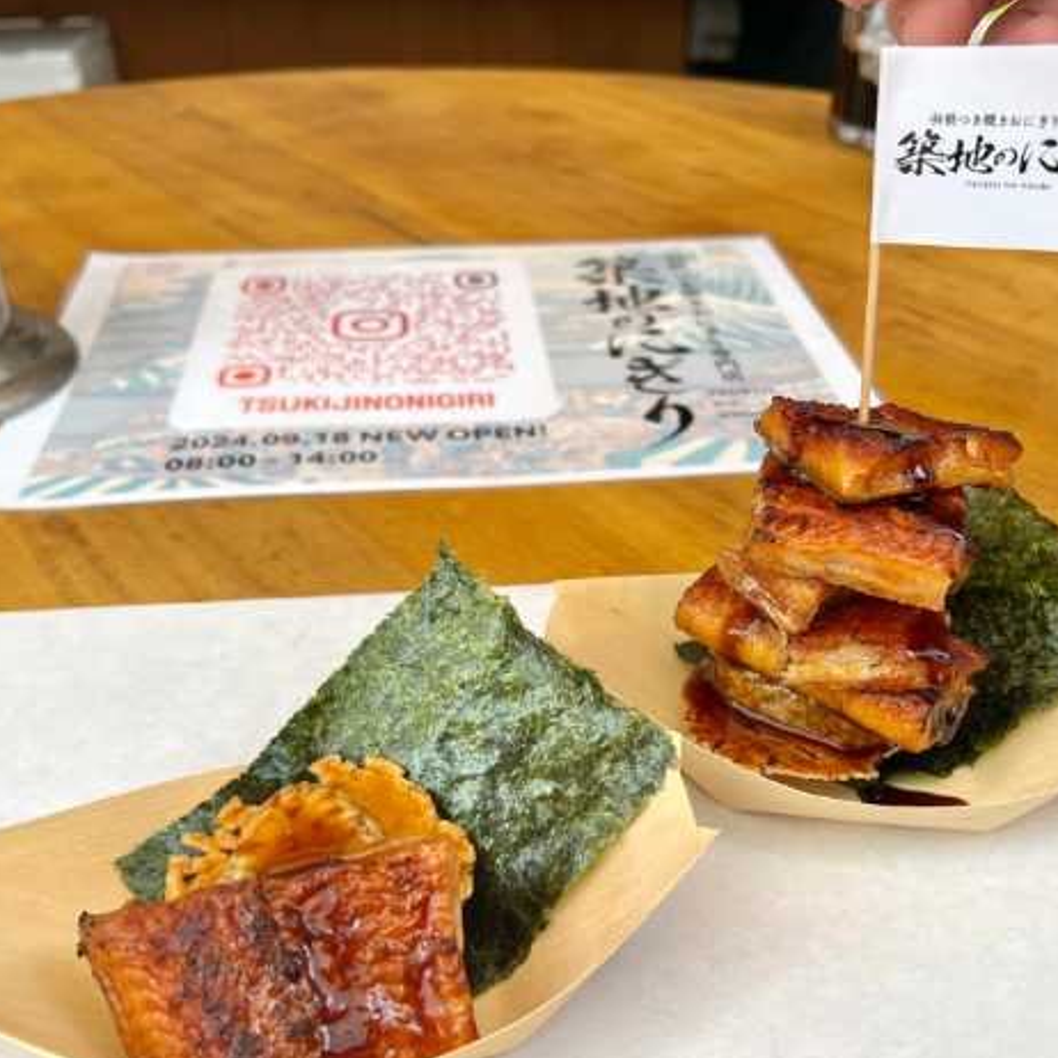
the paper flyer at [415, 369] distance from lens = 65 centimeters
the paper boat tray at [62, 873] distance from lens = 42 centimeters
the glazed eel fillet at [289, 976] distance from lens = 40 centimeters
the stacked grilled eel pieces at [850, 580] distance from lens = 46 centimeters
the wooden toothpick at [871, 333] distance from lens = 48 centimeters
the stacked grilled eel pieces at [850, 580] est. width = 6 centimeters
